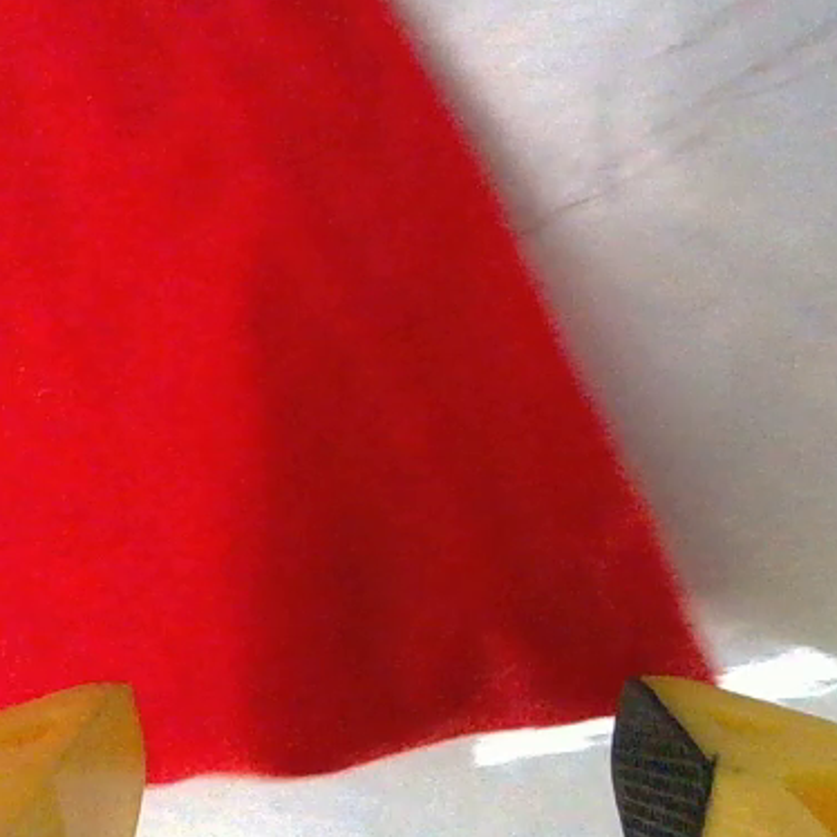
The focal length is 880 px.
jaw alignment to the red cloth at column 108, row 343 ... 38 mm left, 24 mm up
the red cloth axial distance ahead of gripper ... 47 mm
